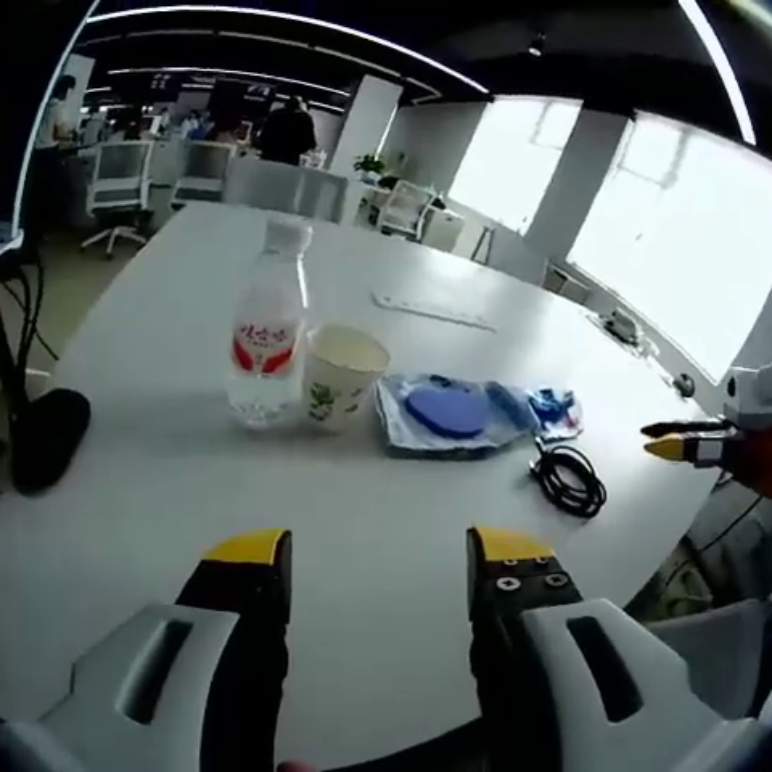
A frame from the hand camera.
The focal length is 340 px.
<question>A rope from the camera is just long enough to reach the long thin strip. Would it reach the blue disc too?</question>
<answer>Yes</answer>
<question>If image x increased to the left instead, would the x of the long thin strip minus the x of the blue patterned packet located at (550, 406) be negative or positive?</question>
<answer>Positive</answer>
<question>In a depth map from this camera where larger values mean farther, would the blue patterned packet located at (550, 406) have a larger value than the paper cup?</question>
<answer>Yes</answer>
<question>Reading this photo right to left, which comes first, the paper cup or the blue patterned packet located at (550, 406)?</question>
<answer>The blue patterned packet</answer>
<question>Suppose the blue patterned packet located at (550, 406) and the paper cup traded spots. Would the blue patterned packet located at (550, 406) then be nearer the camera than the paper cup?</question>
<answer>Yes</answer>
